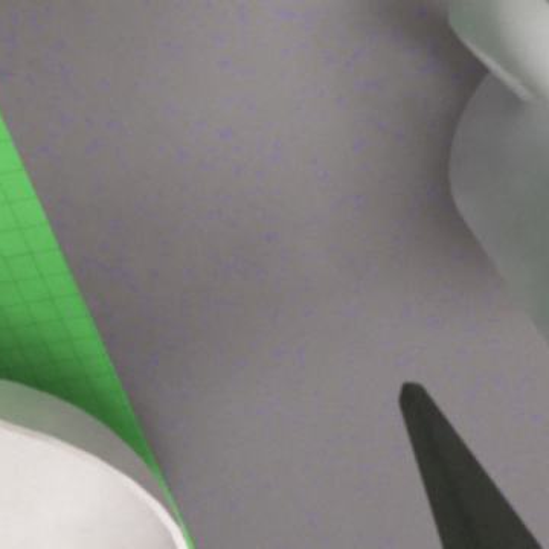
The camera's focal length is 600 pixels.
Looking at the gripper, is the spot at (334, 386) off to its left or its right?
right
How far away along the pointing direction is the spot at (212, 162) from the gripper fingertips? Round it.
6 centimetres
Is the gripper more to the left than the spot at (212, 162) is? Reply YES or NO.
YES
